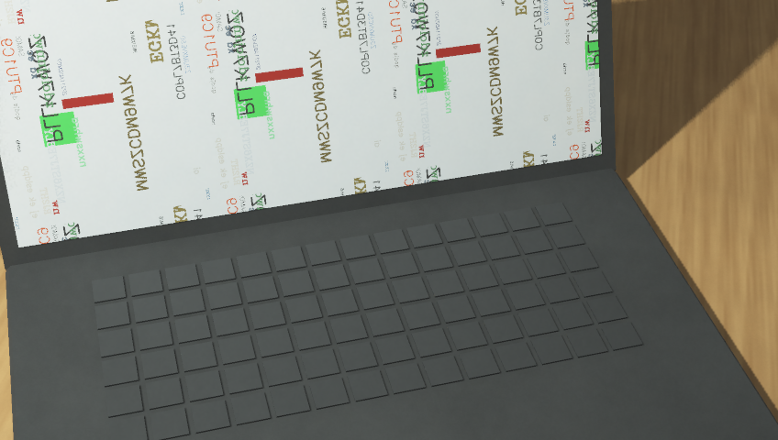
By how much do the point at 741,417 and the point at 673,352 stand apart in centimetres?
4.8

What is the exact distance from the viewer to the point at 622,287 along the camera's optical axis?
0.621 metres

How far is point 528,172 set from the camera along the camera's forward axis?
2.237 feet

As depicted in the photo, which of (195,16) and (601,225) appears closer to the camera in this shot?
(195,16)

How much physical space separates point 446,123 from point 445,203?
0.045 m

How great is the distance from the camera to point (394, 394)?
564mm

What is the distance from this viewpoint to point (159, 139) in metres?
0.621

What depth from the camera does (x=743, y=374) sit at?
57.9 centimetres

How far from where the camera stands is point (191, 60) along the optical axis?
61.4cm

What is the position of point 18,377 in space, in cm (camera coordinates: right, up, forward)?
(-17.8, -7.6, 56.6)

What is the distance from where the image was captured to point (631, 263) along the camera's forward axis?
2.083 feet

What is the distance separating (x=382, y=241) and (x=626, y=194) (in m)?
0.147

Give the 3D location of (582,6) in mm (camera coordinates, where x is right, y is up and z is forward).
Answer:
(108, 120, 660)

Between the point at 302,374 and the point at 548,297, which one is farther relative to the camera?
the point at 548,297

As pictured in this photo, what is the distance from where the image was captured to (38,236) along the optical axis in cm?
62.0

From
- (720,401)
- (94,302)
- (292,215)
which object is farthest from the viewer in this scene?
(292,215)

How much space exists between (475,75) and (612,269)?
0.432 ft

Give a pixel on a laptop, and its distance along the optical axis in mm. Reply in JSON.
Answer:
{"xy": [338, 229], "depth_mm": 649}
